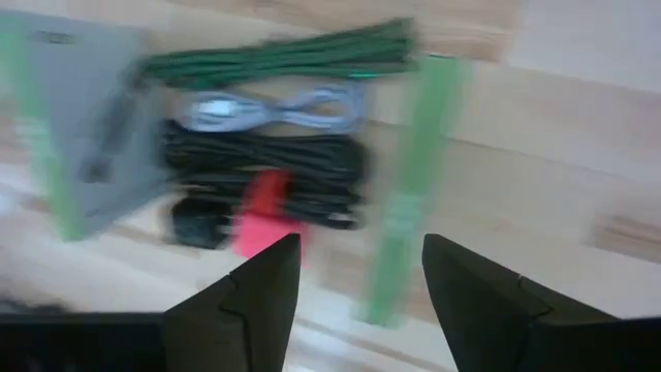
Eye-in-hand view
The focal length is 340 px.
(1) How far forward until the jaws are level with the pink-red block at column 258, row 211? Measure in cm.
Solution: 9.8
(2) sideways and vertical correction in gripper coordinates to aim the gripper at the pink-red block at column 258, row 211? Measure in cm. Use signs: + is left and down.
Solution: 5.6, 3.3
